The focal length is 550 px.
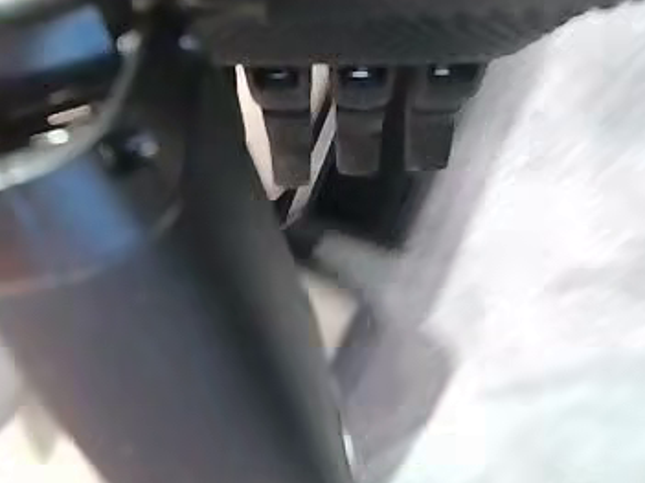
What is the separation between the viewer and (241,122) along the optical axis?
0.075 m

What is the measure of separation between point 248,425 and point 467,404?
1.844 feet

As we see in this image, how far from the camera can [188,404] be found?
0.248ft

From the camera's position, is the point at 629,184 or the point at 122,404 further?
the point at 629,184

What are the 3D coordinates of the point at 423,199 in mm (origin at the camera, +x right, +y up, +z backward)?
(122, 53, -682)

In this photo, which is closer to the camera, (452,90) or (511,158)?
(452,90)

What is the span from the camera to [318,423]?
0.097 metres

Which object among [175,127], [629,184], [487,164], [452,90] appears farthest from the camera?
[487,164]

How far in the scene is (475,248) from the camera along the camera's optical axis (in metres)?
0.621

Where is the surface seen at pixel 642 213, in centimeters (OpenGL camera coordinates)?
(28.6, 2.6, -50.6)

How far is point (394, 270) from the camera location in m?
0.704

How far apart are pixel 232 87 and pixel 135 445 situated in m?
0.051

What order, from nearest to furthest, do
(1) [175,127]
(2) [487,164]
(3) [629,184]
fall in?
(1) [175,127], (3) [629,184], (2) [487,164]

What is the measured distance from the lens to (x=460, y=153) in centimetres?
65.6

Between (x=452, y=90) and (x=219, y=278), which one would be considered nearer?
(x=219, y=278)

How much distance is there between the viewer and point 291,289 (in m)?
0.093

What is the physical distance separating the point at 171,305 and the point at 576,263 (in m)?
0.541

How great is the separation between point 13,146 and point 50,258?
0.012 m

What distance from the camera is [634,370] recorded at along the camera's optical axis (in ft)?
1.616

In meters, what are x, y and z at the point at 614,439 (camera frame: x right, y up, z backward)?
(0.252, -0.172, -0.496)

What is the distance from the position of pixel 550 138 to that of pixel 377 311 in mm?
290

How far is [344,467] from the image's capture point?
0.369 feet

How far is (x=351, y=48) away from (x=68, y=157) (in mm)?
35
